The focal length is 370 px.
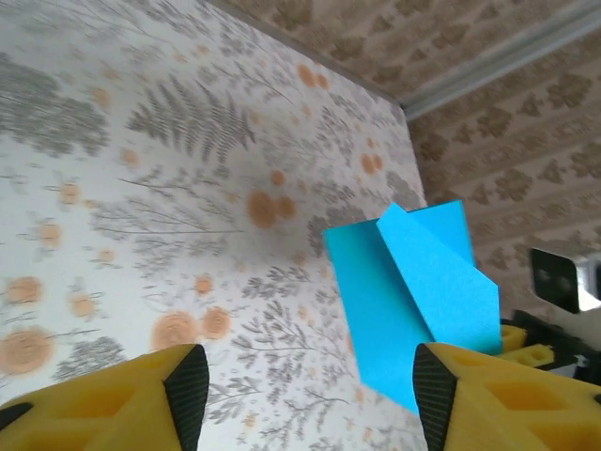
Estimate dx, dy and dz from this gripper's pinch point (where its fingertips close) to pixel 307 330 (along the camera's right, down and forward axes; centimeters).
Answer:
(0.3, 8.8, 33.8)

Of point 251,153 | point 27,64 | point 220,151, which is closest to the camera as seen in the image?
point 27,64

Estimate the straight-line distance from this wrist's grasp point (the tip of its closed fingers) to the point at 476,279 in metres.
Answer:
0.171

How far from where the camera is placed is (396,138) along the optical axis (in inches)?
30.27

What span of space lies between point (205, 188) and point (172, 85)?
0.114 m

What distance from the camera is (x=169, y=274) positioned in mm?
326

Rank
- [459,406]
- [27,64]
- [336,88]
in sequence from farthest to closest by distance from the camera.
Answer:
[336,88] → [27,64] → [459,406]

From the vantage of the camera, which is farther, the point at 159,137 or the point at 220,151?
the point at 220,151

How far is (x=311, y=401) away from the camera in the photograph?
40.6 centimetres

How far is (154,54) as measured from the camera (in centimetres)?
37.6

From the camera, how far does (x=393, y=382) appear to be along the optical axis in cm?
22.9

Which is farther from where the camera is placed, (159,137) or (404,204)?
(404,204)

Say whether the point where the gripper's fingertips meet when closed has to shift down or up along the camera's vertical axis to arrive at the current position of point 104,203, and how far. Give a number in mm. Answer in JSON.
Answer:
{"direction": "up", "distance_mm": 53}

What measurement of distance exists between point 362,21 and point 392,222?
1.680 feet

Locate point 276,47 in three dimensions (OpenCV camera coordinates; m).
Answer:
(-0.040, -0.264, 0.538)

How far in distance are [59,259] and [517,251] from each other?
0.768 metres

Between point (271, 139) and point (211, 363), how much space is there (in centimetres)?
28.0

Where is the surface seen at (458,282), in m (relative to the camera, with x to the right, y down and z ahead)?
(0.096, 0.035, 0.227)

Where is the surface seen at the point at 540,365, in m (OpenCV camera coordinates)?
(0.145, 0.086, 0.222)

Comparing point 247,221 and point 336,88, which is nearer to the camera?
point 247,221

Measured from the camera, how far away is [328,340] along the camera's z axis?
0.453 m

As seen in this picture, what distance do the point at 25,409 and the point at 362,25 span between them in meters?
0.670

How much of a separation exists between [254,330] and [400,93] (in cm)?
68.0

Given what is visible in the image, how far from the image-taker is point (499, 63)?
749 millimetres

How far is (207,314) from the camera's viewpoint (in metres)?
0.342

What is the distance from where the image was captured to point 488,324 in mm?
235

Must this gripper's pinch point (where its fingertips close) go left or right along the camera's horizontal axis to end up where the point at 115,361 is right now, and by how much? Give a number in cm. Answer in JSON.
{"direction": "left", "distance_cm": 14.5}
